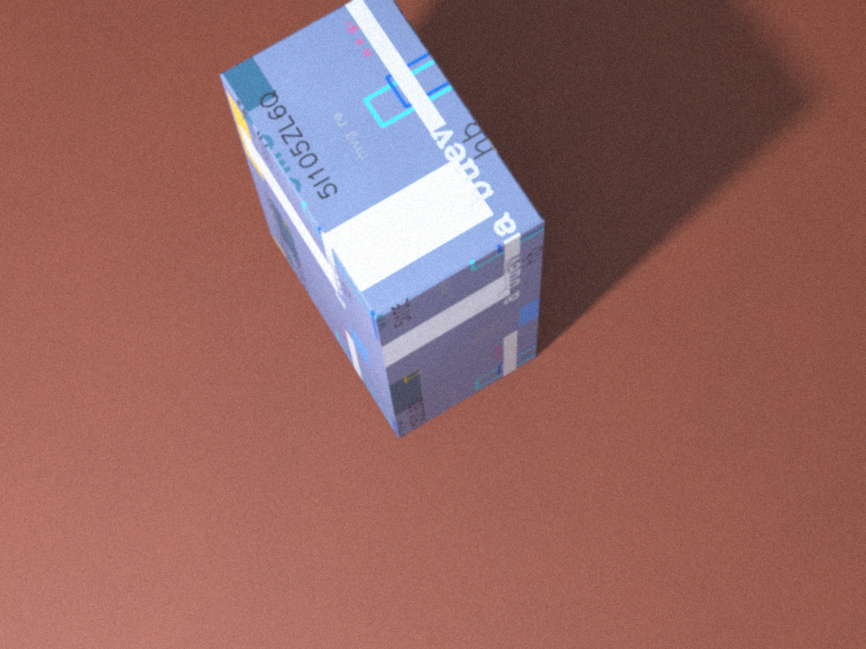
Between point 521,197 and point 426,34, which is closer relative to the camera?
point 521,197

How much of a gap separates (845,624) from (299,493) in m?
0.222

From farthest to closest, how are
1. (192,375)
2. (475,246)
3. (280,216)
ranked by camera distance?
(192,375)
(280,216)
(475,246)

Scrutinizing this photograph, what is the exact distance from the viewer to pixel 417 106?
63.2cm

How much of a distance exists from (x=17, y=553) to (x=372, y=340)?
0.193 metres

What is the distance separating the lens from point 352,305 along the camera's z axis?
25.53 inches

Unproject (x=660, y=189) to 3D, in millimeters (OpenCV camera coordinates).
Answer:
(96, -57, 785)

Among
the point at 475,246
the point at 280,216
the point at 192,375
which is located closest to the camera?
the point at 475,246

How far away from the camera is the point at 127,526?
746 millimetres

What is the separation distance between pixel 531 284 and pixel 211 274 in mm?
168

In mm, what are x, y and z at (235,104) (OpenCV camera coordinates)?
(-68, -76, 643)

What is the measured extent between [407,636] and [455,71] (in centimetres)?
24.5

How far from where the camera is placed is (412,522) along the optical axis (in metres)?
0.743

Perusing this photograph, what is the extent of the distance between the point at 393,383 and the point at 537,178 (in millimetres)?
147

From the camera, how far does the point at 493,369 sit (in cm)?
74.2

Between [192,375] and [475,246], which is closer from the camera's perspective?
[475,246]

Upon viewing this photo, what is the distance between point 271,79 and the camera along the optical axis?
25.07 inches

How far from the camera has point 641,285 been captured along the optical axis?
0.771 meters

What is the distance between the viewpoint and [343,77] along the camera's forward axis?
0.636m

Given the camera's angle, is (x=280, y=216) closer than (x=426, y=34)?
Yes

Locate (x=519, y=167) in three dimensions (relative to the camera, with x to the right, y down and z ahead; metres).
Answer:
(0.037, -0.067, 0.790)

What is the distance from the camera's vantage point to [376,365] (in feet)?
2.237

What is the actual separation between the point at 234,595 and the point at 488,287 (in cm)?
17.9
